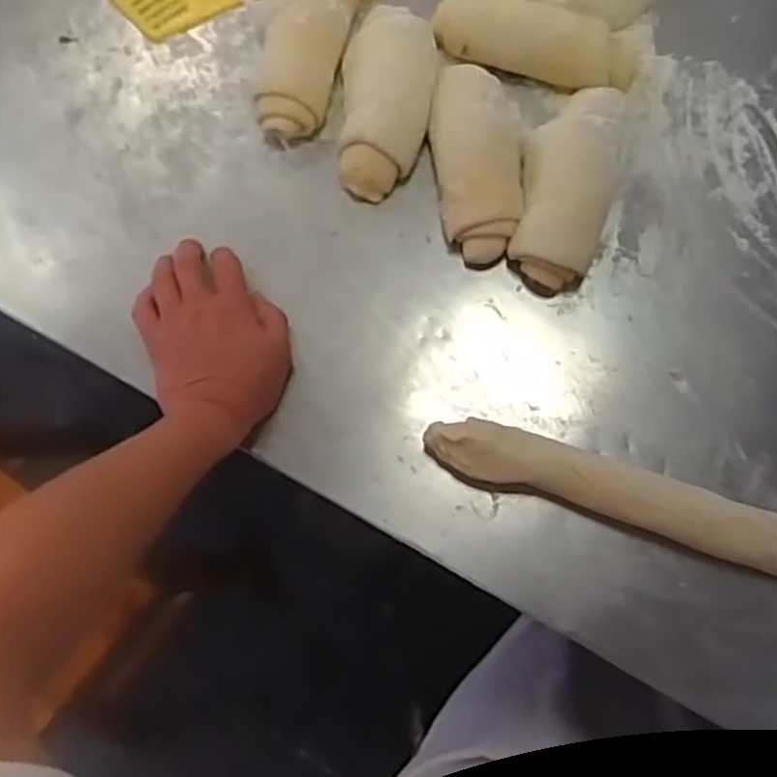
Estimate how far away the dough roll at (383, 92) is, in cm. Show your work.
Edges: (404, 7), (365, 201)
True span ≈ 17.4 cm
Apparent span = √((404 - 365)² + (201 - 7)²) = 198 px
Focal length ≈ 750 px
Distance from the camera = focal length · true span / apparent span = 750 · 17.4 / 198 = 65.9 cm
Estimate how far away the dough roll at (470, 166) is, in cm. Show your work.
Edges: (476, 65), (475, 269)
True span ≈ 17.0 cm
Apparent span = √((476 - 475)² + (269 - 65)²) = 204 px
Distance from the camera = focal length · true span / apparent span = 750 · 17.0 / 204 = 62.5 cm
